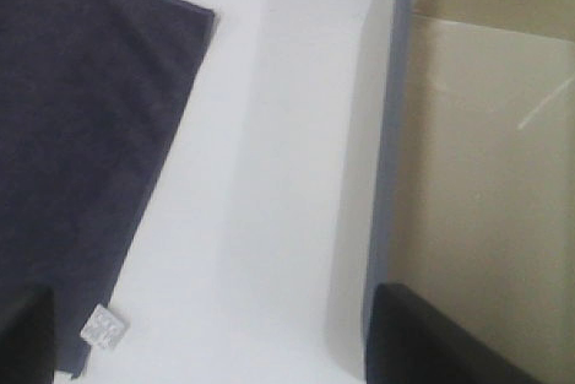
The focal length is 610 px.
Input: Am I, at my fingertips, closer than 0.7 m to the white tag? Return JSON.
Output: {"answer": true}
